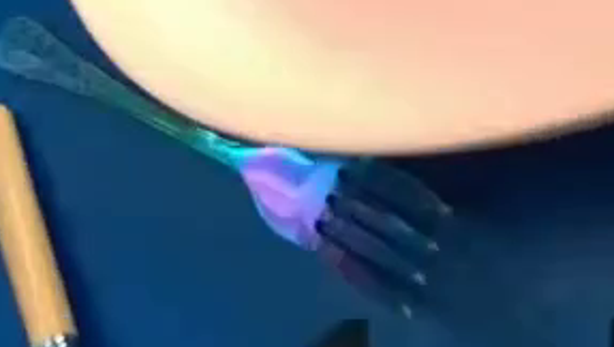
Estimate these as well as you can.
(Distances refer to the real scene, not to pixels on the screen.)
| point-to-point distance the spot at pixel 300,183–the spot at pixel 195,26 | 4.2cm |
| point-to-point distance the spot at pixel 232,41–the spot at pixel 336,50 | 2.4cm |
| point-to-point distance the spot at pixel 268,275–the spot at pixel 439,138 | 8.2cm |
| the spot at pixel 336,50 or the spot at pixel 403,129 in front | the spot at pixel 403,129 |
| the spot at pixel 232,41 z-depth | 15.8cm |
